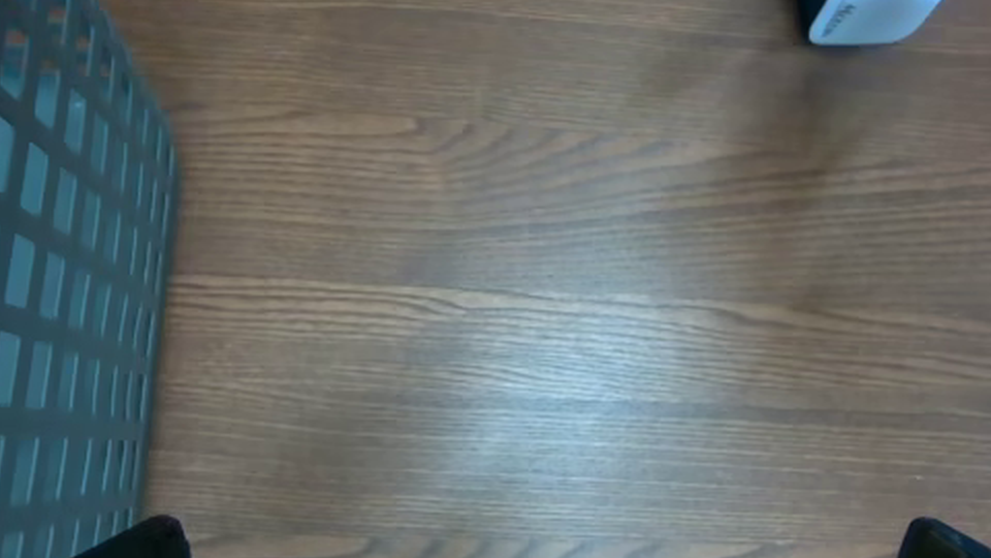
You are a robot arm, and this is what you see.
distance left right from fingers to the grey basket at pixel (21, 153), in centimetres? left by 18.9 cm
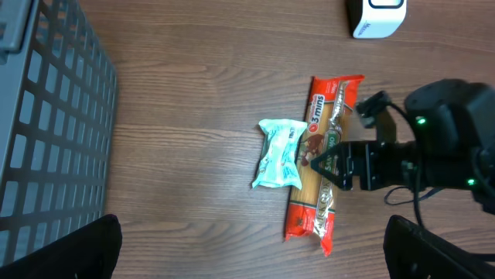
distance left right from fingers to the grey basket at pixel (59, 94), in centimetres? left by 19.6 cm
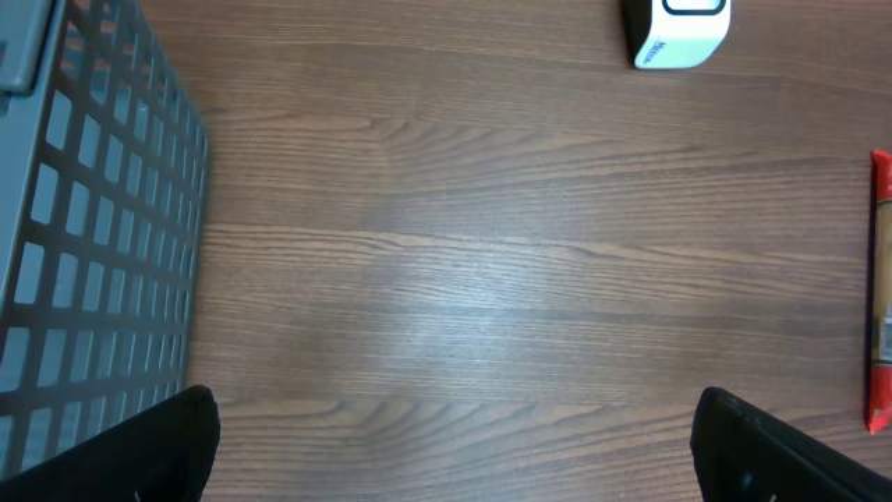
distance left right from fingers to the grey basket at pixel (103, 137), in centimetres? left by 18.9 cm
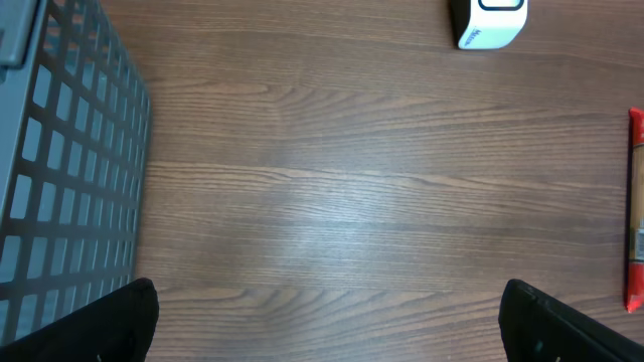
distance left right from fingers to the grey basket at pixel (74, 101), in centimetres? left by 19.0 cm
